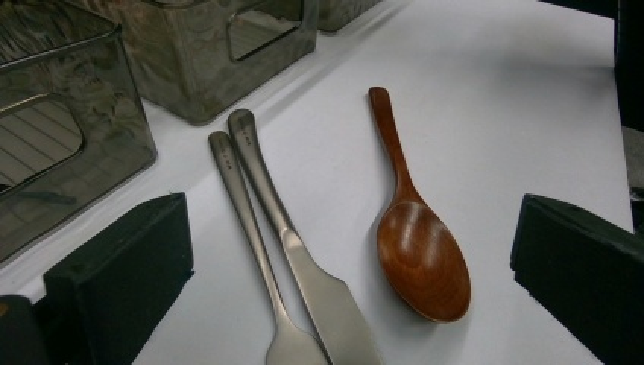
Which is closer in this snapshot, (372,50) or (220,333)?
(220,333)

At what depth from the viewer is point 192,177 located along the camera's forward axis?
190 mm

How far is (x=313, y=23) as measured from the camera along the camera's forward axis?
0.28 meters

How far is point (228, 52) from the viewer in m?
0.21

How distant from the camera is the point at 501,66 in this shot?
324mm

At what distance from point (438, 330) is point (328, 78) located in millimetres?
207

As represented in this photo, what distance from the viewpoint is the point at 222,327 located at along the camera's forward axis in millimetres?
136

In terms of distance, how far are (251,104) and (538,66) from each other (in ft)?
0.96

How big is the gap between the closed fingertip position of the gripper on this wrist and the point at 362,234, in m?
0.07

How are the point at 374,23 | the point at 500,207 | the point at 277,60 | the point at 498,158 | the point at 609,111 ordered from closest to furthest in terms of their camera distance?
the point at 500,207
the point at 498,158
the point at 277,60
the point at 609,111
the point at 374,23

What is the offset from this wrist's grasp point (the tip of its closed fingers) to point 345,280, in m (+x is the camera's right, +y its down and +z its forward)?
(0.002, 0.039, 0.043)

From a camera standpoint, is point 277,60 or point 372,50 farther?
point 372,50

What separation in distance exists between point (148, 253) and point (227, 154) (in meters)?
0.14

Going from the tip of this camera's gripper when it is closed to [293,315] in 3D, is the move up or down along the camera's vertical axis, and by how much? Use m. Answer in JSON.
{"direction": "down", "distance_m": 0.050}

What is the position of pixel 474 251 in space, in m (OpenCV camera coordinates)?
(0.081, 0.037, 0.175)

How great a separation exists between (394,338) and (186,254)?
0.10 metres

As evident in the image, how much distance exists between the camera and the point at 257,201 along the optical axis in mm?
183

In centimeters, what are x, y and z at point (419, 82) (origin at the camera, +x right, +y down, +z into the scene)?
(8.5, -8.7, 28.7)

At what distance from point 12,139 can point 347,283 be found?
211mm

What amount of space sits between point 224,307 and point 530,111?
10.93 inches

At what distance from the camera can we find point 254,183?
0.19 metres

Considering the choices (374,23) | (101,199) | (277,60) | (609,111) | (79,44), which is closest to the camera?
(79,44)

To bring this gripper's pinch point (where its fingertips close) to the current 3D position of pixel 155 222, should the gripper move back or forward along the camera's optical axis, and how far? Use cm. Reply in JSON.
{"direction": "back", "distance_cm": 4.7}

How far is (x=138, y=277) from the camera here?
0.203 ft

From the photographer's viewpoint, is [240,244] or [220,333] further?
[240,244]

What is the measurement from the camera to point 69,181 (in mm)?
153

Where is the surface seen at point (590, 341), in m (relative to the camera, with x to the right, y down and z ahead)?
(0.056, 0.033, 0.069)
